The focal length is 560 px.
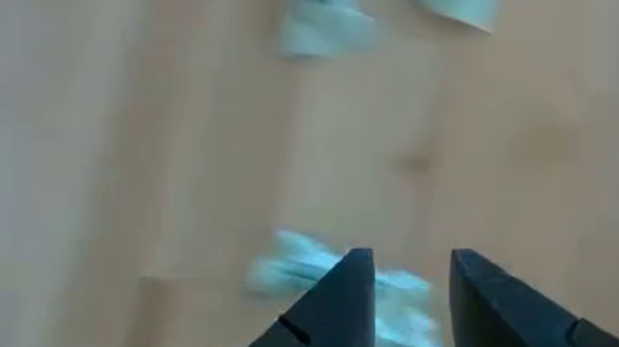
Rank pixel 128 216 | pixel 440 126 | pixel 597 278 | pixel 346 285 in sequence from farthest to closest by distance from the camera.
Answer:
pixel 128 216 > pixel 440 126 > pixel 597 278 > pixel 346 285

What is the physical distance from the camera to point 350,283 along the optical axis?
88 millimetres

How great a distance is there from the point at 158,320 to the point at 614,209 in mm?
145

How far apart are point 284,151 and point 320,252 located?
3.6 centimetres

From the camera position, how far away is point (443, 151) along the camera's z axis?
6.87 inches

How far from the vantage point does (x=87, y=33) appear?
8.55 inches

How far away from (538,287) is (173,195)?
0.12m

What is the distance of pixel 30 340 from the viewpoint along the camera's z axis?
0.20m

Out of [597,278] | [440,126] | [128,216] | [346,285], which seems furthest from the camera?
[128,216]

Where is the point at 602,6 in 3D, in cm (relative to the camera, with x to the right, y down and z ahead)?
(9.3, -5.4, 17.1)

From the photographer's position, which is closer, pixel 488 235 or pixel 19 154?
pixel 488 235

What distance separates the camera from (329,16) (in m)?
0.18

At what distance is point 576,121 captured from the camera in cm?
16.6

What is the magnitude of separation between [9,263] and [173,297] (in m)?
0.06

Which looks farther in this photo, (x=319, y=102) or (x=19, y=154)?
(x=19, y=154)

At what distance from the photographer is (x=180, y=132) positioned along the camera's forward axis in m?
0.20

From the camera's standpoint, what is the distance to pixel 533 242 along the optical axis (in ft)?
0.53

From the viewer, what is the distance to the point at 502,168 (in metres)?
0.17

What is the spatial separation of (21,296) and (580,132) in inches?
7.49

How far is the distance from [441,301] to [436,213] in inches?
1.05

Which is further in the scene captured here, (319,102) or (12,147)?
(12,147)

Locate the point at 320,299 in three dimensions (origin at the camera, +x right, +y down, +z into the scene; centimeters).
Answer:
(0.2, 1.8, 8.2)

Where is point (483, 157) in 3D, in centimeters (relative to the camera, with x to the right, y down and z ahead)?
(5.4, -0.5, 17.1)
